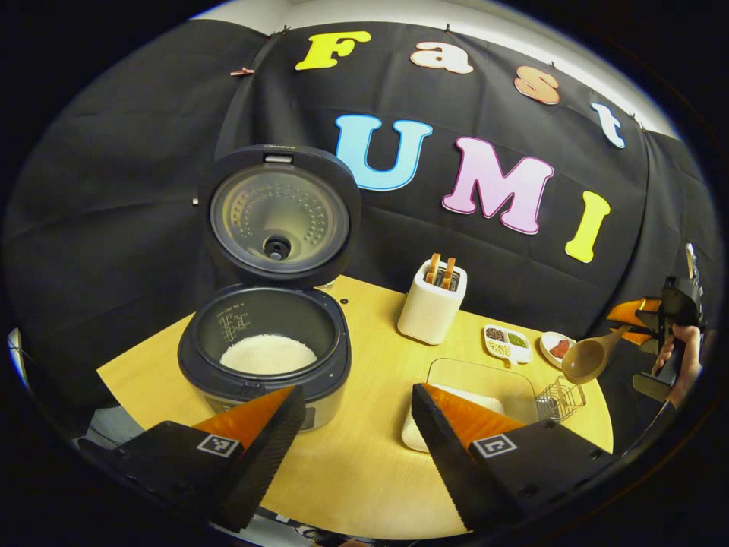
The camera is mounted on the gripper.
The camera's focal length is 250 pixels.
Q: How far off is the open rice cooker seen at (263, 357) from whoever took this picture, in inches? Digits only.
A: 13.8
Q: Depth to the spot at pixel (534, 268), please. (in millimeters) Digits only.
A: 708
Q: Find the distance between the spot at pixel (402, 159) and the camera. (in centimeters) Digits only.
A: 69.9
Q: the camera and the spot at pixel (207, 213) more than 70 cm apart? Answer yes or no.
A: no
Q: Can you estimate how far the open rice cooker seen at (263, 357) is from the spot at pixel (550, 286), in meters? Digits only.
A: 0.937
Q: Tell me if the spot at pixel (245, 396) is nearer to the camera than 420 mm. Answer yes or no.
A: yes
